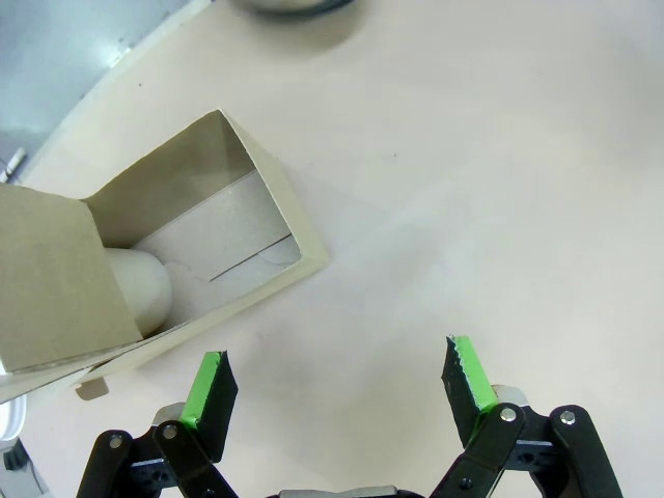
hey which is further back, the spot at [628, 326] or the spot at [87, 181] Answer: The spot at [87, 181]
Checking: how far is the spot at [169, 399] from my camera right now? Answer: ~0.250 metres
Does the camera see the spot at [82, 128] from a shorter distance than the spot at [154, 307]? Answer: No
